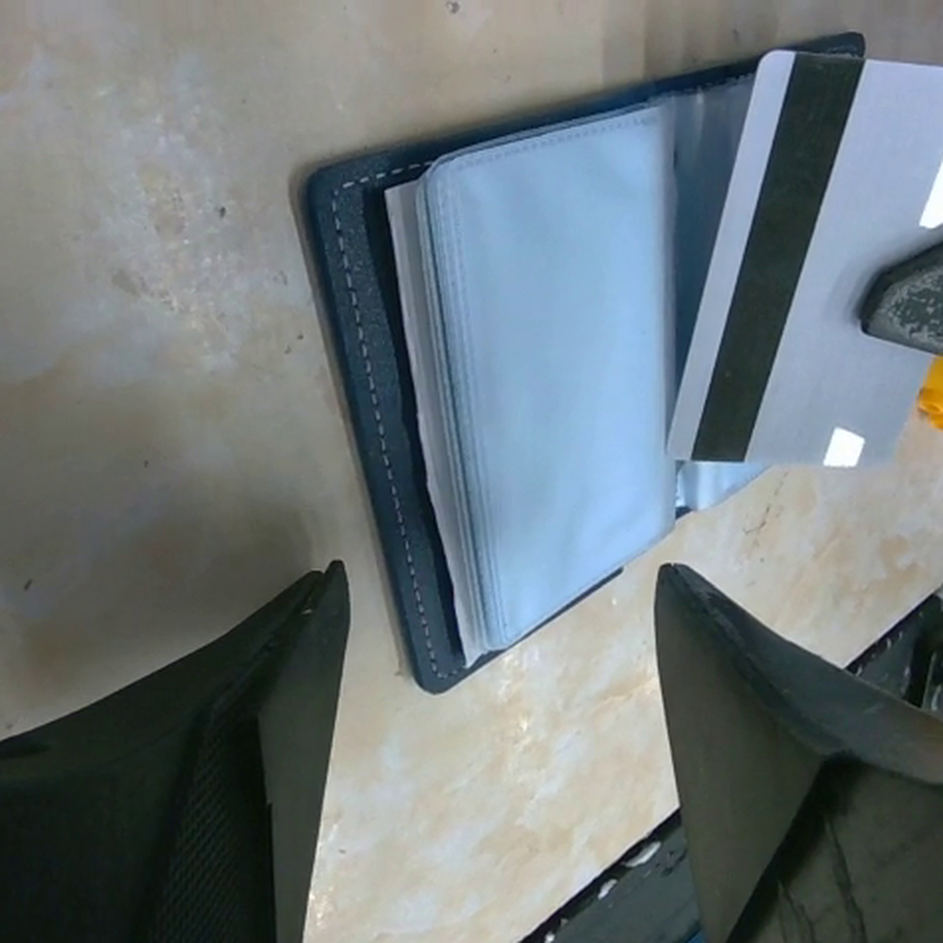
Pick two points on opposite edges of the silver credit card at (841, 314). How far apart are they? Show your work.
True size ≈ 8.5 cm
Endpoints: (804, 462), (905, 65)
Size in pixels = √((905 - 804)² + (462 - 65)²) = 410 px
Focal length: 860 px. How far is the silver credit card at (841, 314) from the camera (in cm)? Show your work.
Distance from the camera = focal length · true size / size in pixels = 860 · 8.5 / 410 = 17.8 cm
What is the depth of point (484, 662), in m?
0.179
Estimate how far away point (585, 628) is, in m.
0.211
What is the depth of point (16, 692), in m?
0.122
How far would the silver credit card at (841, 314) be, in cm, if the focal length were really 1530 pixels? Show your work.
Distance from the camera = focal length · true size / size in pixels = 1530 · 8.5 / 410 = 31.7 cm
